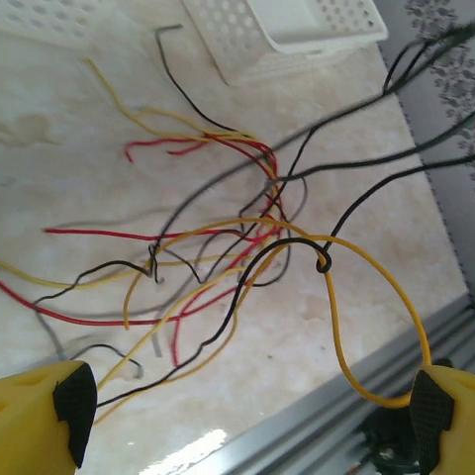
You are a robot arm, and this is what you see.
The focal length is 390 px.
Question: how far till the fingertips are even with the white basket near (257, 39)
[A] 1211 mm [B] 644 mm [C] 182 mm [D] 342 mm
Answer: [D] 342 mm

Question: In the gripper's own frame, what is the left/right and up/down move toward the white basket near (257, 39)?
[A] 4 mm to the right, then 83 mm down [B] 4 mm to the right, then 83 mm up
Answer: [B] 4 mm to the right, then 83 mm up

